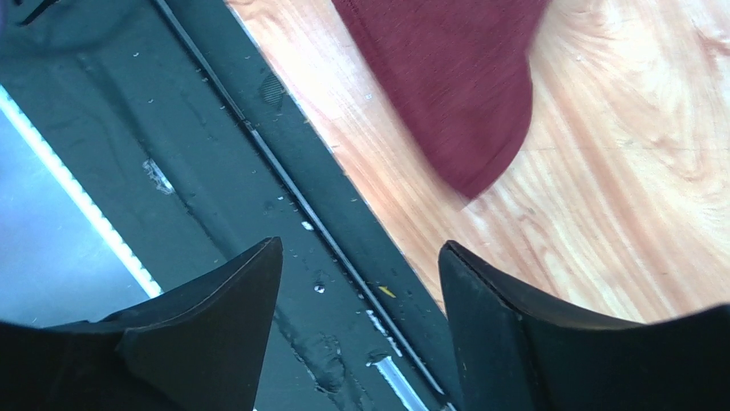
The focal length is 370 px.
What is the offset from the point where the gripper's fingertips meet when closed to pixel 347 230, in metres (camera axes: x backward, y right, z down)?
(-0.107, -0.009, 0.001)

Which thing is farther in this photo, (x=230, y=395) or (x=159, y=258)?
(x=159, y=258)

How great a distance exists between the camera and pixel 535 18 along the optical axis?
0.200 meters

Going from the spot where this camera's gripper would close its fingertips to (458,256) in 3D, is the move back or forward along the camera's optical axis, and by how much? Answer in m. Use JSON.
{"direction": "back", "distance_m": 0.030}

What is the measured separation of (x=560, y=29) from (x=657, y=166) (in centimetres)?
9.6

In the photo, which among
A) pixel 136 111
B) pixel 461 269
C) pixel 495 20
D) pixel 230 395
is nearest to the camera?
pixel 230 395

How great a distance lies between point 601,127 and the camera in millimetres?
208

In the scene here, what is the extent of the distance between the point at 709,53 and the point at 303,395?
32.1 cm

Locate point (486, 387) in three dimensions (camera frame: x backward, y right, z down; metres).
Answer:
(-0.093, 0.032, 0.047)

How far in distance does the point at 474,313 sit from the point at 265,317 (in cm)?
6.9

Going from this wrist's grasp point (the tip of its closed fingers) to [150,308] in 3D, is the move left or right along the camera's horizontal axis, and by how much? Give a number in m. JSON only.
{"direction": "left", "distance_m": 0.045}

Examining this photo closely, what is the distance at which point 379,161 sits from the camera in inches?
8.97

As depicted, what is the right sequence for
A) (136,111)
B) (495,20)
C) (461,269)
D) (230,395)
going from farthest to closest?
(136,111) → (495,20) → (461,269) → (230,395)

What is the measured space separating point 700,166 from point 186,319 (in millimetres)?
267

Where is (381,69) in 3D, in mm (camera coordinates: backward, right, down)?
(-216, 13, -79)

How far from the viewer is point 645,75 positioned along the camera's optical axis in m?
0.200

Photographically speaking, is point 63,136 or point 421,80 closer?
point 421,80

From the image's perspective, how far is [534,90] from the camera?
0.686 ft

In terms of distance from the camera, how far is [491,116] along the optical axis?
214 mm

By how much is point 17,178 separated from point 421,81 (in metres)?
0.283

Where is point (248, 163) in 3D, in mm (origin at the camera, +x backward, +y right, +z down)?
(-237, -72, -26)

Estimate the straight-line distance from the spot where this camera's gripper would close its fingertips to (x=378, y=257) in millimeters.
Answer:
110

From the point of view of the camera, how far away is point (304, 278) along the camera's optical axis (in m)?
0.247

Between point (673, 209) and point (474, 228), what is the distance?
0.114 m

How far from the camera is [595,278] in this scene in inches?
8.90

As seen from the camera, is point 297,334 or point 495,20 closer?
point 495,20

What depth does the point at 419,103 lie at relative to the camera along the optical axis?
21.7cm
